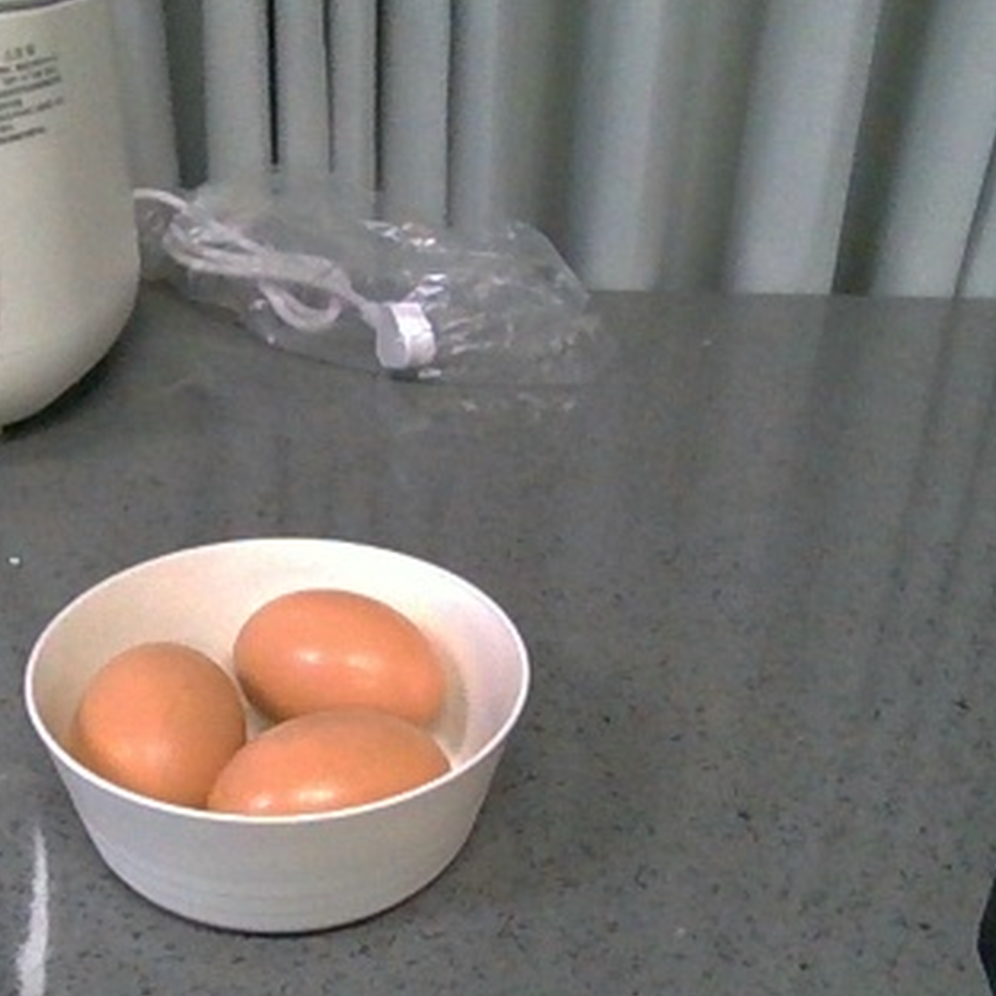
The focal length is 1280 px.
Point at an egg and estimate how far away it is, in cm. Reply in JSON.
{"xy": [158, 729], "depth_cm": 29.2}
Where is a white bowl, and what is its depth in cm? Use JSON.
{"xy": [343, 866], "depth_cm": 27.0}
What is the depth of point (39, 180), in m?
0.474
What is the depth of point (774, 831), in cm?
32.2
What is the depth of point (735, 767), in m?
0.345
